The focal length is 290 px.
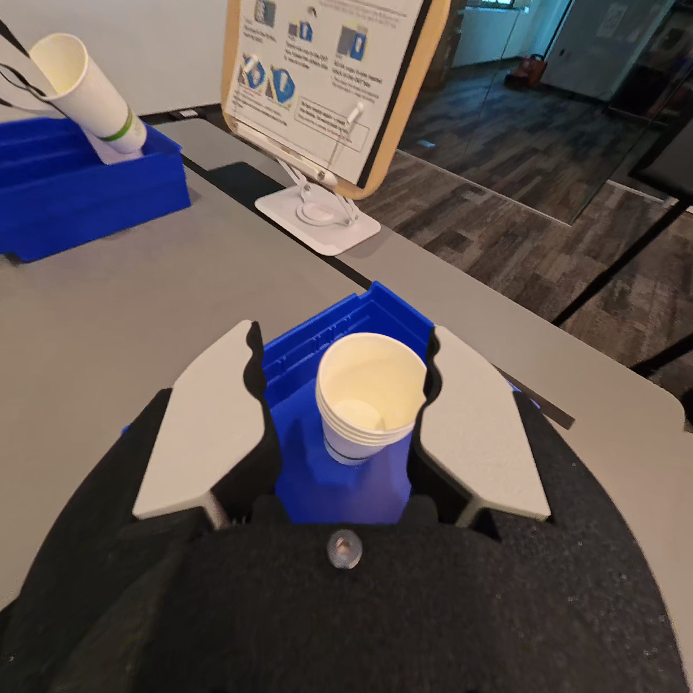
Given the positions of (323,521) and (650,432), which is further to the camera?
(650,432)

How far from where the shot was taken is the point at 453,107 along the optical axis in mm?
3851

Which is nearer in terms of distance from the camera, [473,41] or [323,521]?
[323,521]

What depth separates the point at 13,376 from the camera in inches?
13.02

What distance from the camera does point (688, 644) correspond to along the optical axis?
26.1 centimetres

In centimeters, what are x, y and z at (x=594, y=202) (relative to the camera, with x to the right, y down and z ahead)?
(216.6, -126.0, 254.2)

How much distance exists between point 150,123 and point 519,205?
3.158m

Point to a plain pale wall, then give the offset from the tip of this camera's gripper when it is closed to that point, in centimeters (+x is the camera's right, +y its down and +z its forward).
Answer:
(157, 52), offset (-147.1, -227.9, 212.1)

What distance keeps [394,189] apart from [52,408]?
95.84 inches

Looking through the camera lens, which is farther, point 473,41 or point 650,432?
point 473,41

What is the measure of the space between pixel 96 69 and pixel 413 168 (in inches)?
103.42

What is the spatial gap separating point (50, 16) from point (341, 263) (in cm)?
295.2

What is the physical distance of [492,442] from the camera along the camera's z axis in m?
0.072

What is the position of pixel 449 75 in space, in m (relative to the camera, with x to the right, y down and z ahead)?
(1.724, -4.537, 4.863)

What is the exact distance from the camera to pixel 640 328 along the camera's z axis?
1597mm

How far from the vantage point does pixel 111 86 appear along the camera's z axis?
0.398 m

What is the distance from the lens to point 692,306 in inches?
70.00

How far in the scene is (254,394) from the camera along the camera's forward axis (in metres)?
0.092
